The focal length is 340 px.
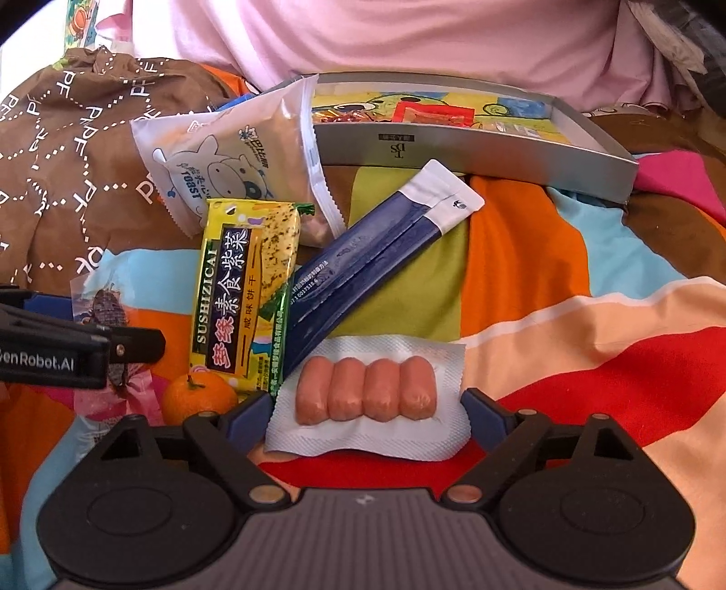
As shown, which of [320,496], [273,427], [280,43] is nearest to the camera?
[320,496]

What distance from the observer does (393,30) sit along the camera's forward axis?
1.033 ft

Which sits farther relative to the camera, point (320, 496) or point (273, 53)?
point (273, 53)

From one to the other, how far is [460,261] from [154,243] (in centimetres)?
21.1

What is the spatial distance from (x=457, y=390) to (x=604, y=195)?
7.36 inches

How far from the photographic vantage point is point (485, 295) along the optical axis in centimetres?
17.0

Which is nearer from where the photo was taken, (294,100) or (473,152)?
(294,100)

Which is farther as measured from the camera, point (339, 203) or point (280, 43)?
point (280, 43)

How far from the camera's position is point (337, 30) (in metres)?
0.318

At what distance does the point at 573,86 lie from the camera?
30.9 cm

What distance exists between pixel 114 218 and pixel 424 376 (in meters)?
0.274

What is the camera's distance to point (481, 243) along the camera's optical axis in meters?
0.181

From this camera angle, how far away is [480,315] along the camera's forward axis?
0.546 feet

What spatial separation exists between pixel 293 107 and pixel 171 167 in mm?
89

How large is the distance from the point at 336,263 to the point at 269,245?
1.50 inches

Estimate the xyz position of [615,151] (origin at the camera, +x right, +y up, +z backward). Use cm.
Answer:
(20.6, 13.5, -19.6)

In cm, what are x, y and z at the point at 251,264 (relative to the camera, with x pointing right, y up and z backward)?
(-5.4, 2.4, -14.9)

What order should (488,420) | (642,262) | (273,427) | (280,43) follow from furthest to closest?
(280,43) → (642,262) → (273,427) → (488,420)

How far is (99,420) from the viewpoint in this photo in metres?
0.126

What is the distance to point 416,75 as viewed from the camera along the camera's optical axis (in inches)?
13.75

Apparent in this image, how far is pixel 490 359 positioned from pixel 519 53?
0.423 m

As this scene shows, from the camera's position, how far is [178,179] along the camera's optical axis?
172 mm

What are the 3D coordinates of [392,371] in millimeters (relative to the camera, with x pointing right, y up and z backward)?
(11, -25, -148)
